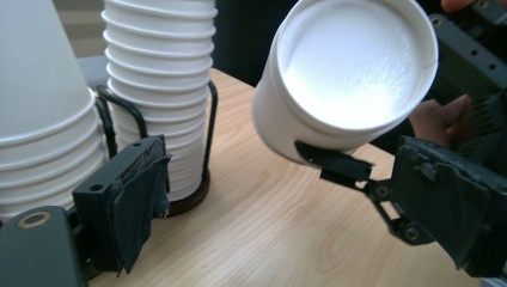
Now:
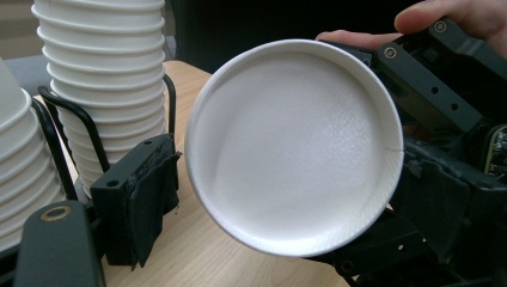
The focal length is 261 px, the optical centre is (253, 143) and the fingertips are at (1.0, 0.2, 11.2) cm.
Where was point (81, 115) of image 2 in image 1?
[135, 113]
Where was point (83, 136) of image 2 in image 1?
[133, 134]
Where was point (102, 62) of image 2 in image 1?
[158, 65]
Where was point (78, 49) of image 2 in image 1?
[138, 52]
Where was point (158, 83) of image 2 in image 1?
[203, 87]
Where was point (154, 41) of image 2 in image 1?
[205, 47]
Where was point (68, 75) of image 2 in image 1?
[126, 76]
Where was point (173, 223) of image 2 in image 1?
[206, 223]
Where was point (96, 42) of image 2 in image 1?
[155, 46]
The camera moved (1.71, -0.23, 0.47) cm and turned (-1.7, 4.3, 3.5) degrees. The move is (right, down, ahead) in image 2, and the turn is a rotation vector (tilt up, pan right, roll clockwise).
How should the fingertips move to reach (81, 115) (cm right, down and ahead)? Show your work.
Same point in image 1: (135, 113)
Lens distortion: small
Without the rotation = (135, 113) rotated by (1.7, -4.3, -3.5) degrees = (108, 112)
Shift in x = 108 - 81 = 27 px
Pixels from centre = 108 - 253 = -145 px
Depth = (focal length * move right - pixels from centre * move ahead) / shift = (261 * 1.71 - (-145) * 0.47) / 27 = (446.31 - (-68.15)) / 27 = 514.46 / 27 = 19.1 cm
Right of the camera = (x - centre x) * depth / focal length = (81 - 253) * 19.1 / 261 = -12.6 cm
Down from the camera = (y - centre y) * depth / focal length = (115 - 143) * 19.1 / 261 = -2.0 cm
From the fingertips = (right, down, depth) - fingertips = (-12.6, -2.0, 19.1) - (1.0, 0.2, 11.2) = (-13.6, -2.2, 7.9) cm
Between the fingers? no
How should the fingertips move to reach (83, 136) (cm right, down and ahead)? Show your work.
Same point in image 1: (133, 134)
Lens distortion: small
Without the rotation = (133, 134) rotated by (1.7, -4.3, -3.5) degrees = (108, 134)
Shift in x = 108 - 83 = 25 px
Pixels from centre = 108 - 253 = -145 px
Depth = (focal length * move right - pixels from centre * move ahead) / shift = (261 * 1.71 - (-145) * 0.47) / 25 = (446.31 - (-68.15)) / 25 = 514.46 / 25 = 20.6 cm
Right of the camera ~ -13.6 cm
Down from the camera ~ -0.5 cm
From the fingertips = (right, down, depth) - fingertips = (-13.6, -0.5, 20.6) - (1.0, 0.2, 11.2) = (-14.6, -0.7, 9.4) cm
Between the fingers? no
